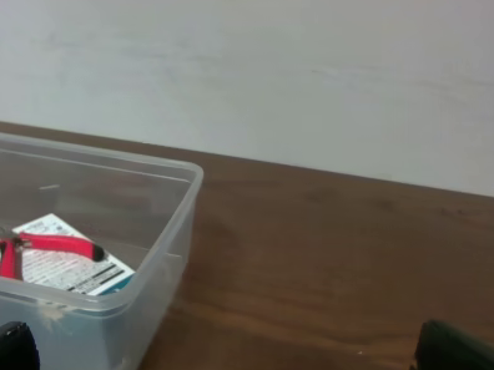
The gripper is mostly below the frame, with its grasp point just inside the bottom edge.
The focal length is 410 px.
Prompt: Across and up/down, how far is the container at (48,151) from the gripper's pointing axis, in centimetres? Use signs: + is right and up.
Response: (-16.4, -4.0)

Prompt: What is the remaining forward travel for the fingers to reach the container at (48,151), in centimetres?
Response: 29.7

